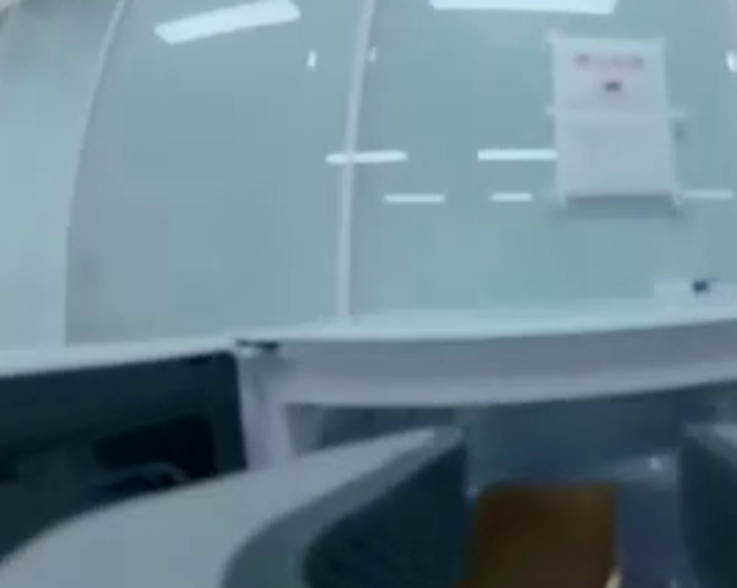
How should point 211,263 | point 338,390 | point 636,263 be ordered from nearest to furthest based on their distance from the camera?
point 338,390
point 636,263
point 211,263

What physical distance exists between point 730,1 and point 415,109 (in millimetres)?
977

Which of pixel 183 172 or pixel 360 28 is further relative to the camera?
pixel 183 172

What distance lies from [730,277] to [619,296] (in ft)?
0.963

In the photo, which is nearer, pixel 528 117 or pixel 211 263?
pixel 528 117

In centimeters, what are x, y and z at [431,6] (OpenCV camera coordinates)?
(11.1, -77.1, 99.2)

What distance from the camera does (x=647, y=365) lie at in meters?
0.151

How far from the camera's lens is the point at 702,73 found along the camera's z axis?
72.8 cm

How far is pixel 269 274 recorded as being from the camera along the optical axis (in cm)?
113.4

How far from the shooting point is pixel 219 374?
0.189 metres

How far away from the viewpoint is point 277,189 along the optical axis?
3.709ft

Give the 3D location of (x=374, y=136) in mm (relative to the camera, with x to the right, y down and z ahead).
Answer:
(-3, -386, 1034)

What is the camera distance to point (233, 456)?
0.197 meters

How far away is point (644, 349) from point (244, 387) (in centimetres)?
17.8

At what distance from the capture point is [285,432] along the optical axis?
0.211 meters

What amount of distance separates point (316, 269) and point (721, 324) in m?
0.991

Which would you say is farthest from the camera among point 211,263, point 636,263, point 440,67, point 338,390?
point 211,263

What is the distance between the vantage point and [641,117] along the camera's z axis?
0.792m

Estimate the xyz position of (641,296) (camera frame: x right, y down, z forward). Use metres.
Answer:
(0.604, 0.023, 0.808)

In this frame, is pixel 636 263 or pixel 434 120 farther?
pixel 434 120

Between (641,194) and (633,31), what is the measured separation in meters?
0.469

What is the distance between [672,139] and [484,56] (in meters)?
0.533

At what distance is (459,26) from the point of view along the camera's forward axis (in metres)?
0.962
